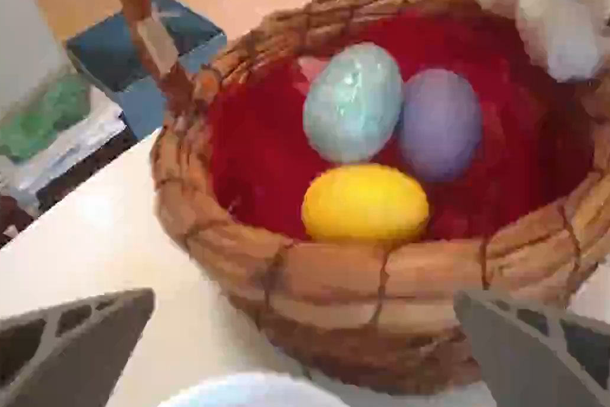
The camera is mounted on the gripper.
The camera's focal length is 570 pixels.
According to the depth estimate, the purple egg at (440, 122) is twenty-five centimetres from the camera.
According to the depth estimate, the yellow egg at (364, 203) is twenty-three centimetres from the camera.
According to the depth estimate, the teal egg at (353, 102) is twenty-four centimetres from the camera.
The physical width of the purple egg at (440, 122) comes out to four centimetres.
